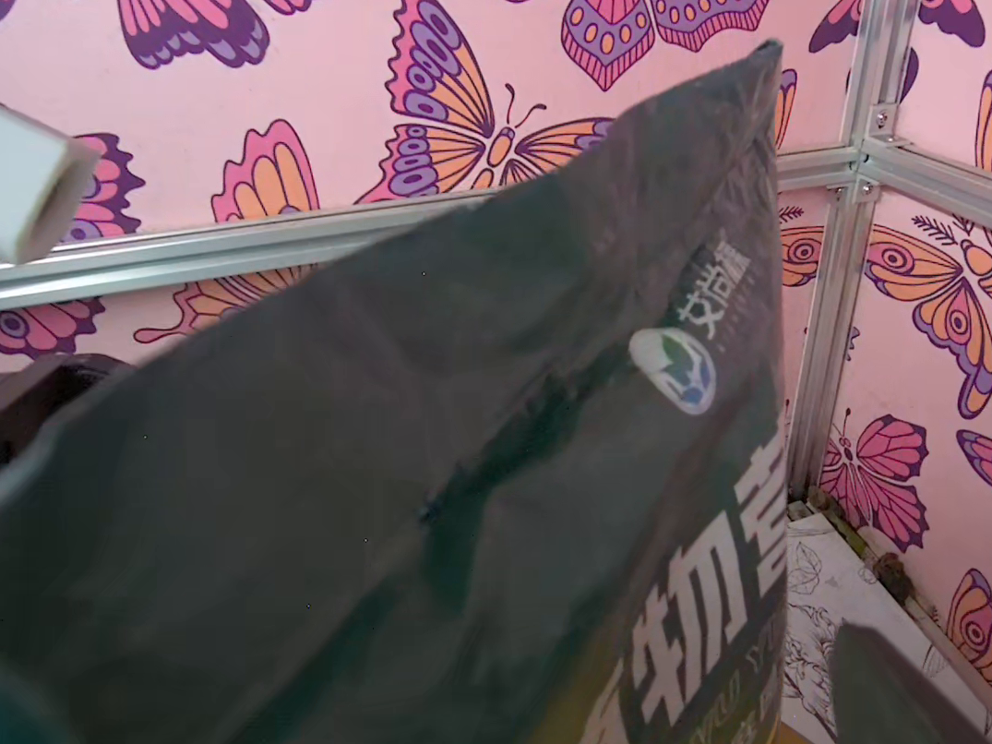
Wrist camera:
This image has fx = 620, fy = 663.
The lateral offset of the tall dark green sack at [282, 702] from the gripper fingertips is 2.9 cm to the left.
